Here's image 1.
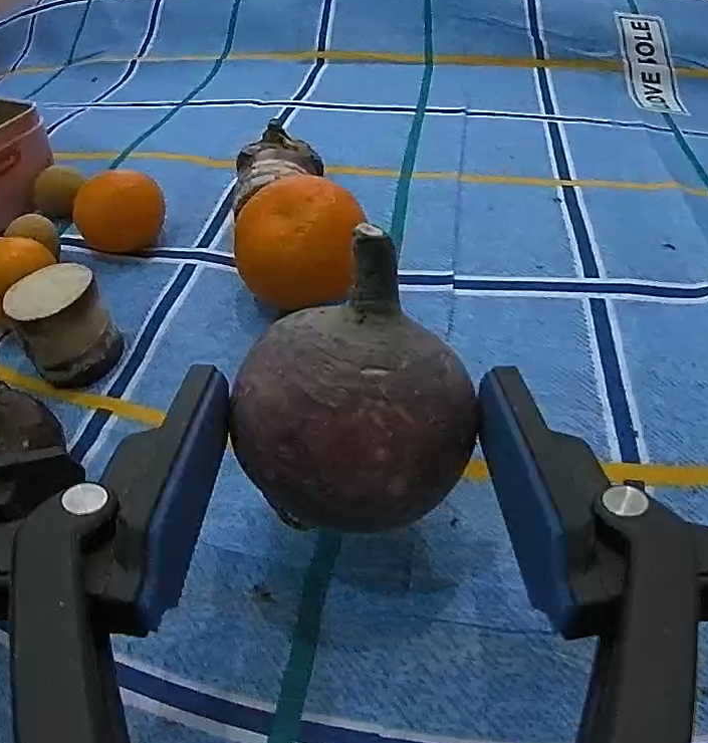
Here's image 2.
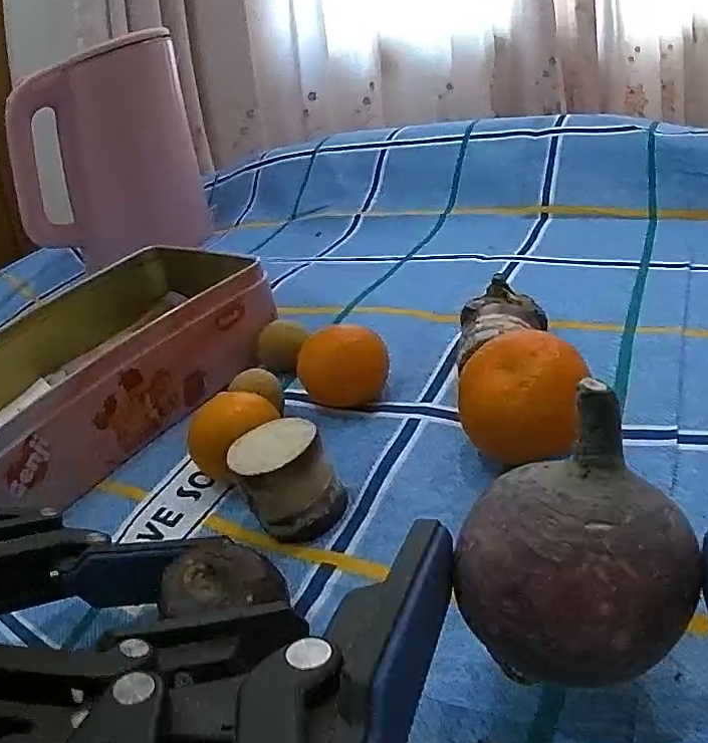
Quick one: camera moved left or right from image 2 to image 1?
right
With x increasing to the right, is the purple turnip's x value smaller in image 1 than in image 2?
yes
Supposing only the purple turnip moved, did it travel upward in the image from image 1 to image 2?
no
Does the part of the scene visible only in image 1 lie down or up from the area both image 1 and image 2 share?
down
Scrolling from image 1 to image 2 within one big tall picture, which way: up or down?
up
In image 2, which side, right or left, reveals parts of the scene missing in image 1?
left
